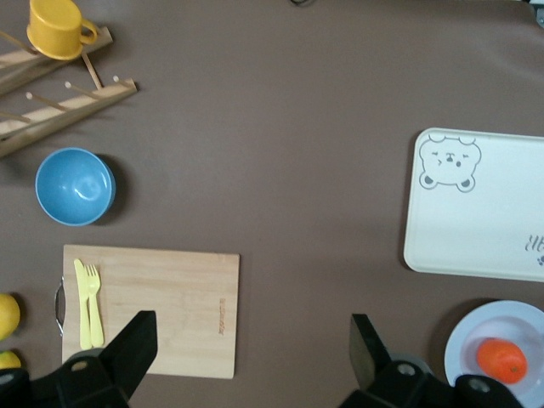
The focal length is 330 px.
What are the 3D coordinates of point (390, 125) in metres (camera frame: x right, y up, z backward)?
(0.214, 0.152, -0.607)

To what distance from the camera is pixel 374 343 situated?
0.400 ft

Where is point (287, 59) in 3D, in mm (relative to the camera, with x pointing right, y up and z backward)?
(24, 271, -601)

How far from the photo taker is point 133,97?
606 millimetres

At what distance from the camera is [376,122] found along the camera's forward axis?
607 mm

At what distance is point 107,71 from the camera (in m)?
0.60

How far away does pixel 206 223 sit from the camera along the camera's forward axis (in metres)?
0.62

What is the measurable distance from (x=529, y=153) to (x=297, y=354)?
57.4 centimetres

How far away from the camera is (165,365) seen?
2.040ft

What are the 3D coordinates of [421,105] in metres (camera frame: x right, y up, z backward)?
(0.270, 0.188, -0.605)

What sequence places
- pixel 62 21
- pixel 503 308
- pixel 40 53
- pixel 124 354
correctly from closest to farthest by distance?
pixel 124 354, pixel 62 21, pixel 40 53, pixel 503 308

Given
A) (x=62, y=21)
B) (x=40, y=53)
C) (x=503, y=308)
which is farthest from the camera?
(x=503, y=308)

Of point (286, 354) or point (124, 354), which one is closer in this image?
point (124, 354)

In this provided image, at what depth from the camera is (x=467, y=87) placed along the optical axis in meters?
0.60

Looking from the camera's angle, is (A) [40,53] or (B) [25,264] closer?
(A) [40,53]

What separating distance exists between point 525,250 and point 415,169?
0.26m

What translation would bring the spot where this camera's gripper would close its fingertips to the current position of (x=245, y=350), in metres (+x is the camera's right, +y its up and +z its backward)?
(-0.046, -0.211, -0.464)

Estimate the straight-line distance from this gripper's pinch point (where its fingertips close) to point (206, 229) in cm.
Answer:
46.9

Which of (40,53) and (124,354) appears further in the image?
(40,53)

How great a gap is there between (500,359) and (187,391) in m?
0.58

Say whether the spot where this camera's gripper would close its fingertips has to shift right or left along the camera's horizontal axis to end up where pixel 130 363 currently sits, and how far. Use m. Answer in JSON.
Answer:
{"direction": "left", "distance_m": 0.044}

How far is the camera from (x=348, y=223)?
0.62m

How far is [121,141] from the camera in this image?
61.1 cm

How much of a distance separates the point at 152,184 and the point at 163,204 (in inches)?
1.65

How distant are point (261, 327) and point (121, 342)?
53.8 cm

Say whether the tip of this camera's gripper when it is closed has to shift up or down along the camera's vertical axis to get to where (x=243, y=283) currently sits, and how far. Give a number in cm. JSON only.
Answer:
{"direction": "down", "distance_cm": 8.1}

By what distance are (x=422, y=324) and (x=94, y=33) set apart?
2.577 ft
